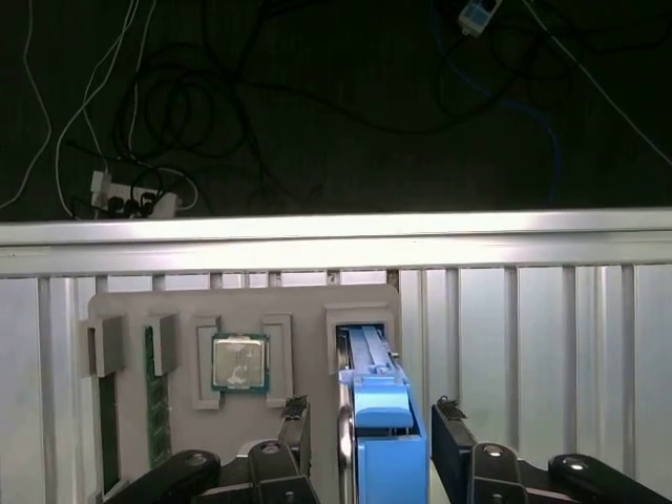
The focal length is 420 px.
Prompt: In this frame rotated by 180 degrees, is the square processor chip seen at (238, 354) to the right or left of the white power strip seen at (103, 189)?
[A] left
[B] right
Response: A

Prompt: If the square processor chip seen at (238, 354) shifted slightly left in the frame, would the horizontal distance between the square processor chip seen at (238, 354) and the white power strip shrink?
[A] no
[B] yes
Response: B

Prompt: Raising the minimum range of a depth filter until one of the white power strip or the square processor chip seen at (238, 354) is dropped, which goes first?
[A] the white power strip
[B] the square processor chip
Response: B

Prompt: Suppose a lens blur is added that grows stronger with distance from the camera. Which of the square processor chip seen at (238, 354) or the white power strip would be less blurred?
[A] the white power strip
[B] the square processor chip
Response: B

